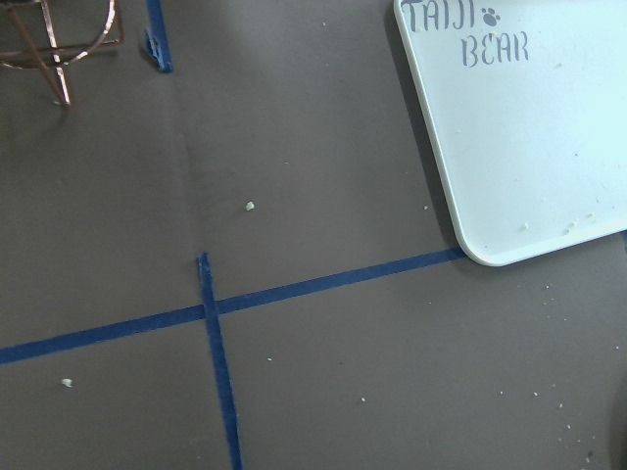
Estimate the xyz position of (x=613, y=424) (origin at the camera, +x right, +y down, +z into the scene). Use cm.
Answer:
(26.7, 16.7, 40.4)

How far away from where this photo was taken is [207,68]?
343 mm

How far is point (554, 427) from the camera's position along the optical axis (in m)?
0.384

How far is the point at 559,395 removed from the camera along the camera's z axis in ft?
1.284

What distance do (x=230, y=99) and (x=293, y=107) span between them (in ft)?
0.160

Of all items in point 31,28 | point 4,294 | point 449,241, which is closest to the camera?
point 4,294

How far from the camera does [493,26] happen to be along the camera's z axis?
43.0 centimetres

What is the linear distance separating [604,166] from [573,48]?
0.124 meters

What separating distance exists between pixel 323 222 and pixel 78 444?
0.218 meters

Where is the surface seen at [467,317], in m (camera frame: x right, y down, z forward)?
(0.127, 0.066, 0.376)

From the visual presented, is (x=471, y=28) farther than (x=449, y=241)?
Yes

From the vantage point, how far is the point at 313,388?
0.328 meters

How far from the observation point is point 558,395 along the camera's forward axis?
1.283ft

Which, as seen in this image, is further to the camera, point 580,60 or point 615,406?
point 580,60

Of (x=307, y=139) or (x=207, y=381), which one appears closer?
(x=207, y=381)

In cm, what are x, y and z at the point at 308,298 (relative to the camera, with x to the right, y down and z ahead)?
(-0.4, 4.5, 33.8)

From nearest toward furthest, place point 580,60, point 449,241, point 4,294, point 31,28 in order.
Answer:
point 4,294 → point 31,28 → point 449,241 → point 580,60

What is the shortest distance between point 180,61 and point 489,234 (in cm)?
28.5

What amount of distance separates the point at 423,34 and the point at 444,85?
4.9 cm

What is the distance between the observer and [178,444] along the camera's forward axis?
29.6 cm

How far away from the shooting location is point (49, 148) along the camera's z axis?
30.1 cm

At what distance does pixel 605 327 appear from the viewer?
0.418 meters

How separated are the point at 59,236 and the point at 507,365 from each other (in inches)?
13.95
